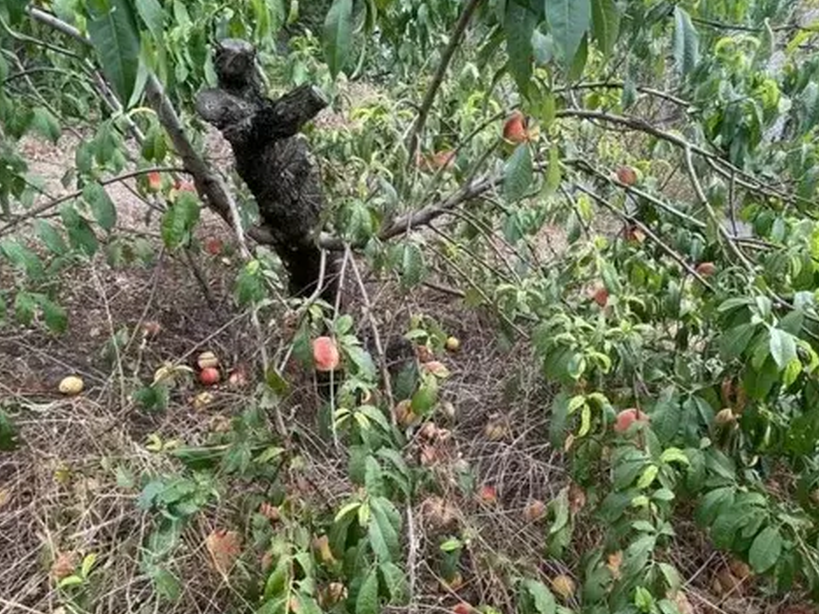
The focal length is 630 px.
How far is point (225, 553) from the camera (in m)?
1.395
